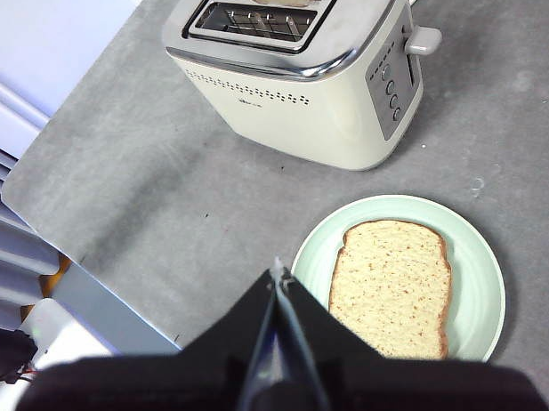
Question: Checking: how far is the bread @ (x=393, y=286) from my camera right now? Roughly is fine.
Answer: about 0.39 m

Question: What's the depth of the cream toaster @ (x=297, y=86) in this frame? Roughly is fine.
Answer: about 0.36 m

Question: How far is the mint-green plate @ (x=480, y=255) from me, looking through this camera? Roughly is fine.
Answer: about 0.37 m

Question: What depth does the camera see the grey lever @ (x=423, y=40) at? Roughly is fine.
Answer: about 0.37 m

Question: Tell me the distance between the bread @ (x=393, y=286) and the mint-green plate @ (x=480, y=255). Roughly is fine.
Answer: about 0.08 m

